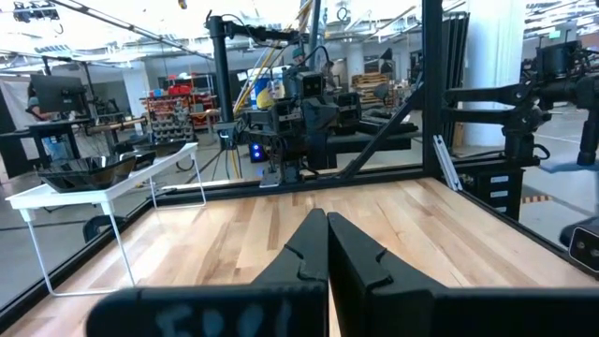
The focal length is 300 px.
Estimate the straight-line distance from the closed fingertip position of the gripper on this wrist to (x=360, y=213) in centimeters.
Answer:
39.2

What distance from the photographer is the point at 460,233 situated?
406mm

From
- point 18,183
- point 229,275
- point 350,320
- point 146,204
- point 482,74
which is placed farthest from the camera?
point 18,183

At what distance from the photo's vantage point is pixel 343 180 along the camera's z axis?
63.2 centimetres

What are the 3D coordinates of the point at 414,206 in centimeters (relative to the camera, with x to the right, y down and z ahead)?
(18.2, 5.7, 49.1)

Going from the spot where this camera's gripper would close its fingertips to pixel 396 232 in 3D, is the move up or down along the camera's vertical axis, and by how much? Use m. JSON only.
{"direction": "down", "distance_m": 0.068}

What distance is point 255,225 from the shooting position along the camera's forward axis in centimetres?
49.7

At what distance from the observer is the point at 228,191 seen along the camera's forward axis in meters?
0.620

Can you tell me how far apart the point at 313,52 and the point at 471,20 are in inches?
128.03

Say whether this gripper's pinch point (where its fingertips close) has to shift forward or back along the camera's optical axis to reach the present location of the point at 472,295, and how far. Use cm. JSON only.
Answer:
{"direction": "back", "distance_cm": 7.4}

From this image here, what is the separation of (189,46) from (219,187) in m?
3.956

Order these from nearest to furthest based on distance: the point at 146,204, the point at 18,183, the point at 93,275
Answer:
the point at 93,275
the point at 146,204
the point at 18,183

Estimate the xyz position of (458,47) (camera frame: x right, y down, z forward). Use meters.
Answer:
(1.537, -1.221, 2.960)

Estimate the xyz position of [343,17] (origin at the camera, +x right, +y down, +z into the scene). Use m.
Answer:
(0.510, -1.877, 3.678)

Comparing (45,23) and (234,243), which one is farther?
(45,23)

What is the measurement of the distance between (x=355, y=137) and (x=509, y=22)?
308.1cm

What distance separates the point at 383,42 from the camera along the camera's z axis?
12.344 feet

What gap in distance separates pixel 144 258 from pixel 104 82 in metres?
4.506

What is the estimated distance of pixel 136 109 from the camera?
4.153 metres

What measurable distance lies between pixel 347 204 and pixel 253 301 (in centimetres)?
50.1

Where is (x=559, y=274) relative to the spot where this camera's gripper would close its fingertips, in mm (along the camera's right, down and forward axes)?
(260, 90, 205)

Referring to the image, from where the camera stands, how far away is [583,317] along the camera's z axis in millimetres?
37

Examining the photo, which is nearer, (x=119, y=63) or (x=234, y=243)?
(x=234, y=243)

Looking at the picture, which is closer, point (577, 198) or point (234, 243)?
point (234, 243)

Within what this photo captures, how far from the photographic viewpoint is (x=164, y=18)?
12.569ft

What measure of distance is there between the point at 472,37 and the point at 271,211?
135.16 inches

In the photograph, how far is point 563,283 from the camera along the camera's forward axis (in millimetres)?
303
